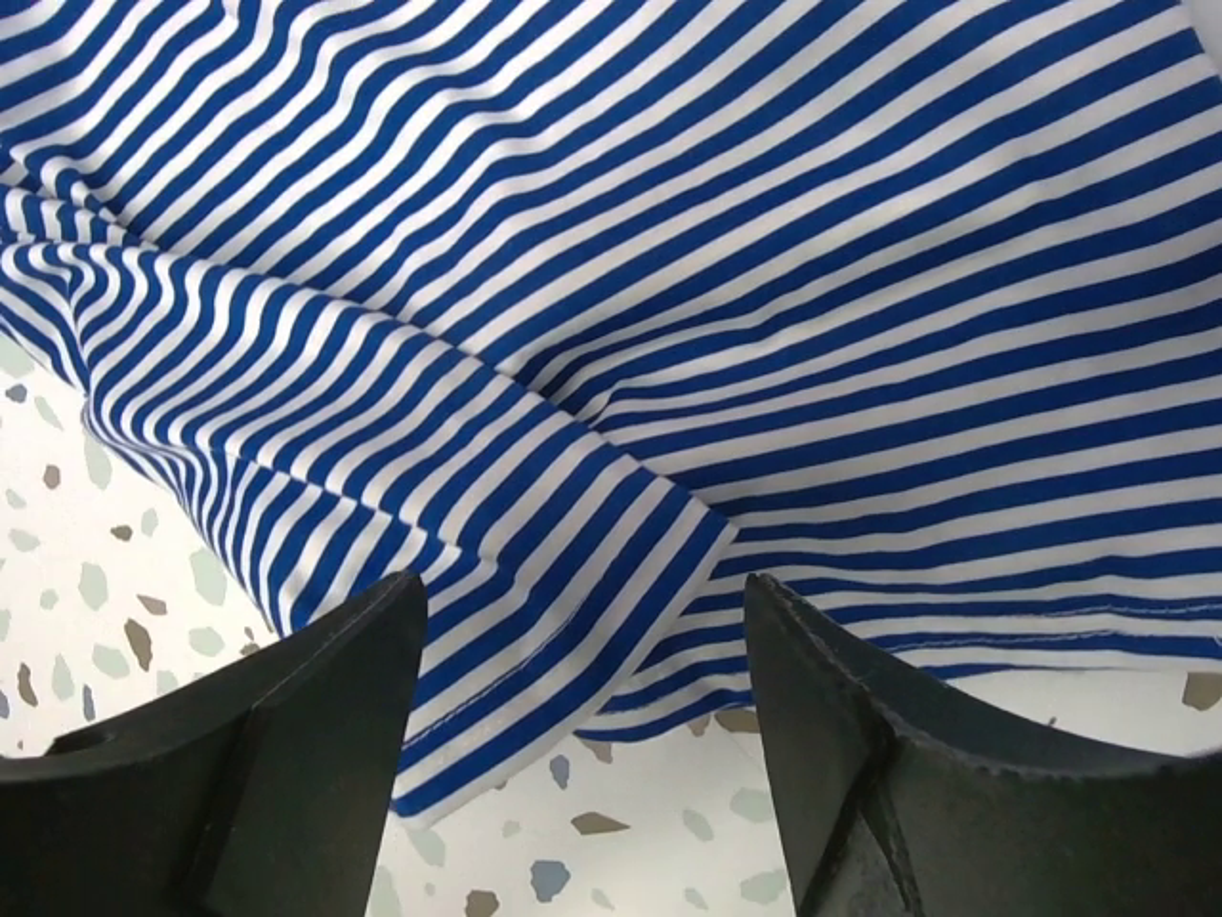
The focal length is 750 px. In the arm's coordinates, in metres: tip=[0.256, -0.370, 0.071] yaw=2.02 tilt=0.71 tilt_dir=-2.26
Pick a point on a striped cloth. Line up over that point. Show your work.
Striped cloth: at (592, 310)
Spot straight below the gripper: (596, 574)
Gap right in the image ~ -0.013 m
Gap up in the image ~ 0.054 m
Image right, in the arm's axes = (cos(yaw), sin(yaw)) = (cos(2.02), sin(2.02)) = (-0.434, 0.901)
Image up, in the arm's axes = (-sin(yaw), cos(yaw)) = (-0.901, -0.434)
Move = gap right * image right + gap up * image up = -0.013 * (-0.434, 0.901) + 0.054 * (-0.901, -0.434) = (-0.043, -0.035) m
Target = tip + move = (0.256, -0.370) + (-0.043, -0.035) = (0.213, -0.405) m
Distance to move = sqrt((-0.043)**2 + (-0.035)**2) = 0.055 m
Lined up already (within 0.02 m)? 0.055 >= 0.02, so no
